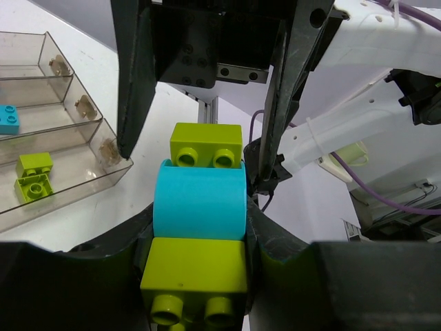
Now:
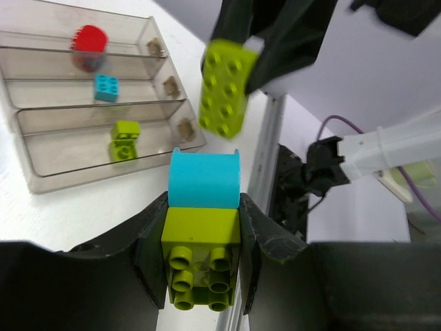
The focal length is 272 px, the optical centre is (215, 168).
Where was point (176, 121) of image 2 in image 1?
[98, 144]
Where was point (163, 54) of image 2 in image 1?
[70, 72]
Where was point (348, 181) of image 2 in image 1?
[290, 175]
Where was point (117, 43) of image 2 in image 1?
[12, 66]
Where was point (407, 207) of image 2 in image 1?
[349, 186]
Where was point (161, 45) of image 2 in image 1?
[65, 62]
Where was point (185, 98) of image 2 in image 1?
[102, 118]
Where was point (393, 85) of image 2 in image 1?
[314, 75]
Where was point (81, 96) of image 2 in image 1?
out of view
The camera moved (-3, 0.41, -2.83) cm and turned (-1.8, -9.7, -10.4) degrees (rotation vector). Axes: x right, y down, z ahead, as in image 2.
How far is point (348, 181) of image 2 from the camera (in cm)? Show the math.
Same point in image 1: (290, 175)
Lens distortion: small
Corrected for the turn = (290, 175) rotated by (1.8, 9.7, 10.4) degrees = (340, 185)
Shift in x = 340 − 348 = -8 px, too small to triangulate
Estimated depth ≈ 46.9 cm
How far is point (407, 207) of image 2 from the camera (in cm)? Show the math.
Same point in image 1: (349, 186)
Lens distortion: small
Corrected for the turn = (349, 186) rotated by (1.8, 9.7, 10.4) degrees = (406, 210)
Shift in y = 210 − 207 = 3 px, too small to triangulate
Estimated depth ≈ 104.1 cm
